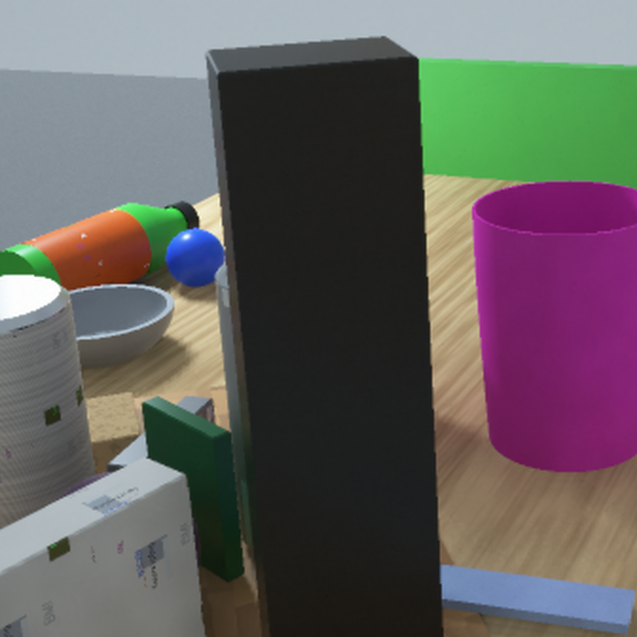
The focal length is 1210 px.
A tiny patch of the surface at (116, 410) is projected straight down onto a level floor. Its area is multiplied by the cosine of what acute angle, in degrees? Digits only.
0

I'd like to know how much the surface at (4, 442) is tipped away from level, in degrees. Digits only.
90

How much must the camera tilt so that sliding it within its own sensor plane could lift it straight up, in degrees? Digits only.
22

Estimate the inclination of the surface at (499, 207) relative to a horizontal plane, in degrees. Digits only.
89

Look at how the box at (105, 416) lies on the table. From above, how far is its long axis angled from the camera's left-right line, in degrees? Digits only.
77

